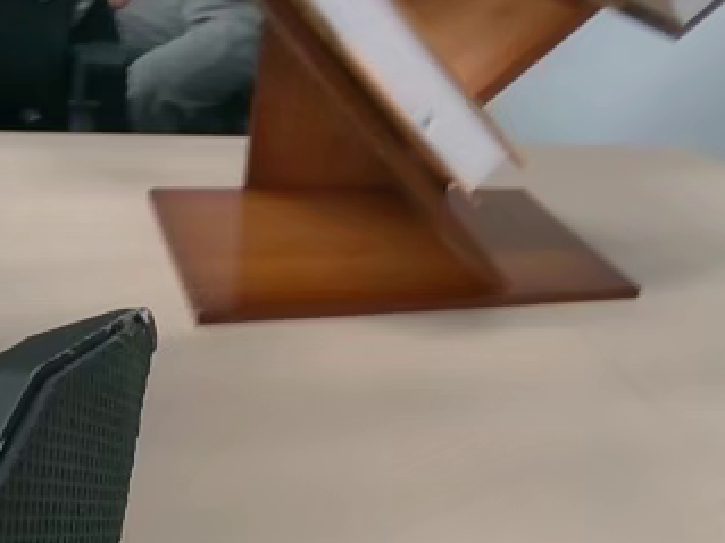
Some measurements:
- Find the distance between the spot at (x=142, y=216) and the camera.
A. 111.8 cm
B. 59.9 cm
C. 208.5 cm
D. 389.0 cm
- B
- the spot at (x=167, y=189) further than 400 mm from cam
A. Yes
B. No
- A
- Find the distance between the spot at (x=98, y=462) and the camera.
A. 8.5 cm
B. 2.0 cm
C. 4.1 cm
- A
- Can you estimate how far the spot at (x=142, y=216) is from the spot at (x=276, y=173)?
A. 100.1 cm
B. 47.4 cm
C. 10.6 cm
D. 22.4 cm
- C
